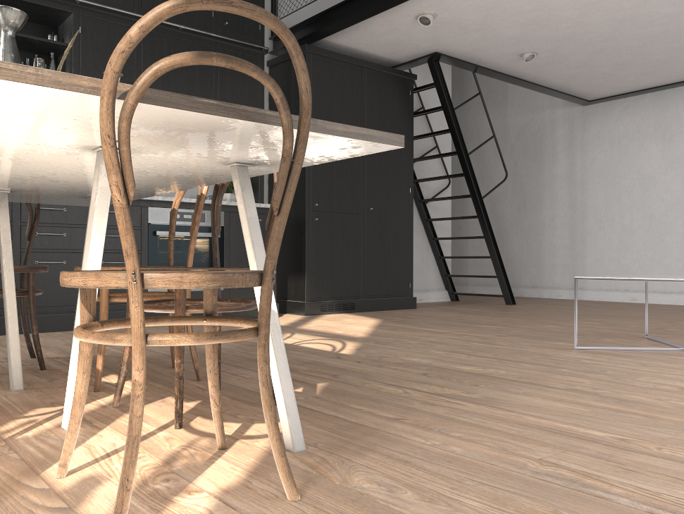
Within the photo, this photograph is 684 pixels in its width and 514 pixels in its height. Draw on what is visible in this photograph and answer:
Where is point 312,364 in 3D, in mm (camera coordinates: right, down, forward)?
(-135, 493, 2855)

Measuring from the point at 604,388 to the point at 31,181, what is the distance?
7.27 feet

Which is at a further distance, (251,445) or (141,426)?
(251,445)

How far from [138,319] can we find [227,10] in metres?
0.55

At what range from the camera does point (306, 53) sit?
18.0 ft

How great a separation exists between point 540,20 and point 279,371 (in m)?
4.58

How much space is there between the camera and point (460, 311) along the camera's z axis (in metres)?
5.93

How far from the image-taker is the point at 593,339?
12.6 ft

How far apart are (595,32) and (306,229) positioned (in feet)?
9.92

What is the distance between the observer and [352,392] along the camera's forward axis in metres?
2.26

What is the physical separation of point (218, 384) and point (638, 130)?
7226mm

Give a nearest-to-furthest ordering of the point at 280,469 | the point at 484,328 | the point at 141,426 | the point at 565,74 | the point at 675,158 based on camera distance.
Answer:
the point at 141,426 → the point at 280,469 → the point at 484,328 → the point at 565,74 → the point at 675,158

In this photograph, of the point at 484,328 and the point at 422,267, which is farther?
the point at 422,267

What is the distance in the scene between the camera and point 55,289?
13.6 feet

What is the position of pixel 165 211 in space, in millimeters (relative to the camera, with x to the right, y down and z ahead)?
(-1310, -341, 4638)

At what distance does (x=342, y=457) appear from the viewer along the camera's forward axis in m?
1.50

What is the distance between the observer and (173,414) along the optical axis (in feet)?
6.27

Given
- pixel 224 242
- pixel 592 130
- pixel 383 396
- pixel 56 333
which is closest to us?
pixel 383 396

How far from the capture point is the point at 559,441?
5.40ft

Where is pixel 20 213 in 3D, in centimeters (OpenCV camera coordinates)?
(-207, -28, 401)

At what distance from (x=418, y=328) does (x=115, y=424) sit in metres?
2.88

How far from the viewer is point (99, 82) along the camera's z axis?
106 cm
